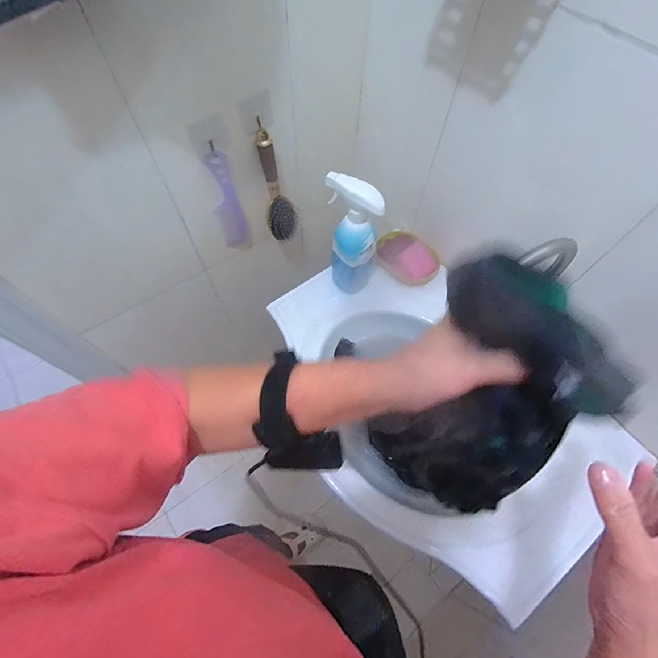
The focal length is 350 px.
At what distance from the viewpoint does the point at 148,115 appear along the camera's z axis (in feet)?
1.504

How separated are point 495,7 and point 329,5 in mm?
243

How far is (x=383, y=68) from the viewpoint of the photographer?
0.645m

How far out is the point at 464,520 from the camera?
0.537 m

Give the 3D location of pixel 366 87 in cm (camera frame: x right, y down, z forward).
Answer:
(7.0, -45.4, 65.8)

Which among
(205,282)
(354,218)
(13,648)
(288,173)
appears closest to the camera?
(13,648)

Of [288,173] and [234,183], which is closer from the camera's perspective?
[234,183]

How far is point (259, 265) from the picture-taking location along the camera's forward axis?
84.5cm

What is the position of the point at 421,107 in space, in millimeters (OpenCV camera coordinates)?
(168, -402, 634)

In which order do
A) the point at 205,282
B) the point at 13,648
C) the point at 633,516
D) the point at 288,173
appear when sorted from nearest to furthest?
the point at 13,648, the point at 633,516, the point at 288,173, the point at 205,282

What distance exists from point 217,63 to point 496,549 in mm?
783

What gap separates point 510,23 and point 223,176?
0.448m

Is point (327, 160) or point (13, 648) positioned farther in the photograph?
point (327, 160)

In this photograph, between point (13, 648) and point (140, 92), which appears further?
point (140, 92)

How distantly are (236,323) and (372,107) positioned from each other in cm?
59.1

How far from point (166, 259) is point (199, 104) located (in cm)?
27.9

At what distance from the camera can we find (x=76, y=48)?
1.169 feet

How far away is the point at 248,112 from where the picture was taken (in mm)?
555

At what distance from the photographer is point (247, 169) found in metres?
0.619

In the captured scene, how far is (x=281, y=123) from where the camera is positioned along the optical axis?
604 millimetres

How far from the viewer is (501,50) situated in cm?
43.1

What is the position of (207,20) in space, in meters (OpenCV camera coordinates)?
(-0.149, -0.378, 0.430)

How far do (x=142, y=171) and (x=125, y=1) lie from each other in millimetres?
201
